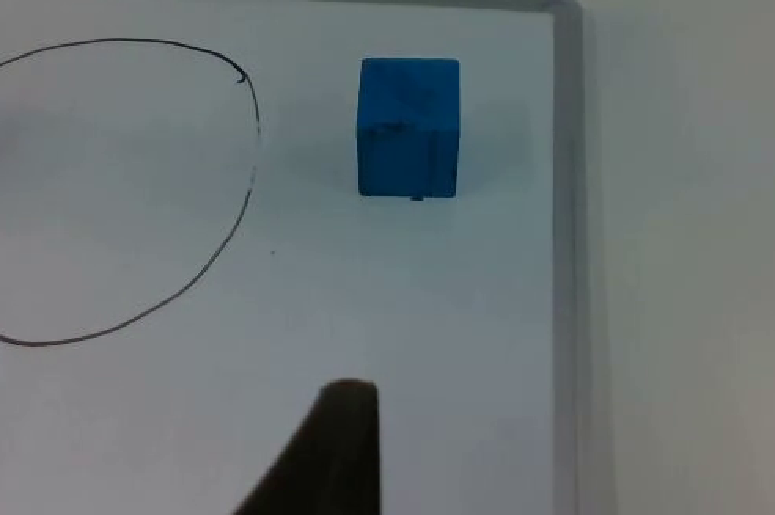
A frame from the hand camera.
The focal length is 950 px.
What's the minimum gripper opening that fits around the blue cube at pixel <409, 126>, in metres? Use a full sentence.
Side to side, the width of the blue cube at pixel <409, 126> is about 0.048 m.
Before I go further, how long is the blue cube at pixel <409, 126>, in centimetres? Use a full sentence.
Based on the photo, the length of the blue cube at pixel <409, 126> is estimated at 6.9 cm.
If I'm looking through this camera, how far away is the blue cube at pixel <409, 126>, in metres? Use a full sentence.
The distance between the lens and the blue cube at pixel <409, 126> is 0.446 m.
